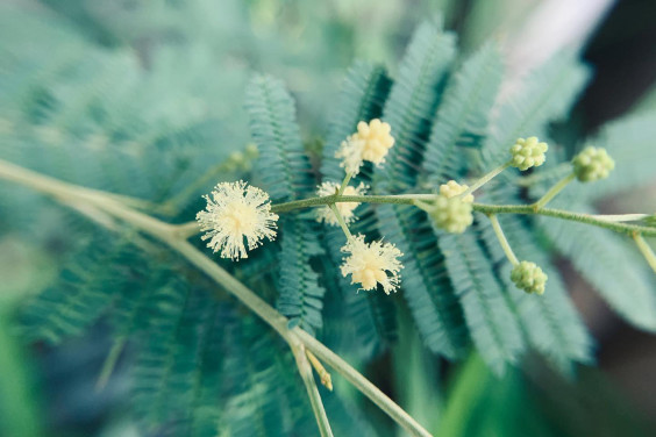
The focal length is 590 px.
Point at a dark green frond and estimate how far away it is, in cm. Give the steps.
Position in the image: (415, 104)
Endpoints: (392, 190), (435, 24)
Size in pixels = sqrt((435 - 392)^2 + (190 - 24)^2) = 171 px
True size ≈ 2.4 cm
Depth = focal length * true size / size in pixels = 590 * 2.4 / 171 = 8.3 cm
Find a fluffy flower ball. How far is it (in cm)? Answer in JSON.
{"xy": [236, 219], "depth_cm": 7.0}
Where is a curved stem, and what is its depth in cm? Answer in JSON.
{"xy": [485, 179], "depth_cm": 6.6}
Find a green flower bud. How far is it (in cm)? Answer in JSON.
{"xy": [451, 214], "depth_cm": 5.9}
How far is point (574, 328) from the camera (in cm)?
9.1
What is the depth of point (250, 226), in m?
0.071
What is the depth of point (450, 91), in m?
0.086
